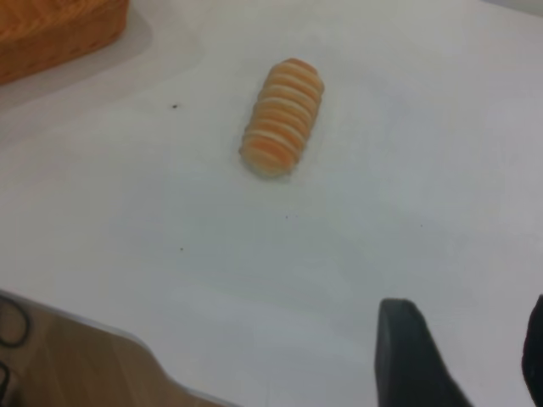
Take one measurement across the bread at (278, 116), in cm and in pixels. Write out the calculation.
Actual size ≈ 6.3 cm
Endpoints: (253, 107), (311, 129)
Size in pixels = sqrt((311 - 253)^2 + (129 - 107)^2) = 62 px
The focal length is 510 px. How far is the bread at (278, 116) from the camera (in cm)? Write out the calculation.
Distance = focal length * actual size / size in pixels = 510 * 6.3 / 62 = 51.8 cm
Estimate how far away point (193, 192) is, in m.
0.499
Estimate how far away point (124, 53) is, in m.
0.588
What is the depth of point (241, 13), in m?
0.639
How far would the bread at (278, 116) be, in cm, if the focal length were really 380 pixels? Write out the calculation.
Distance = focal length * actual size / size in pixels = 380 * 6.3 / 62 = 38.6 cm
